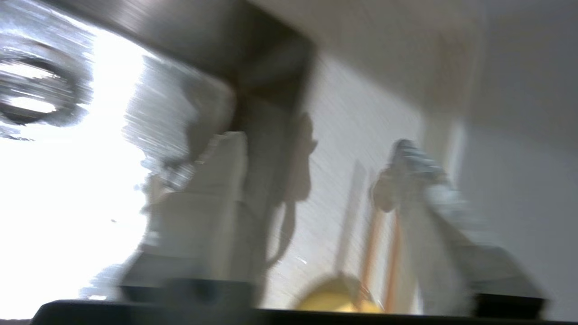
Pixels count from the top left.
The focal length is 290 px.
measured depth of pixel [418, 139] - 0.35 m
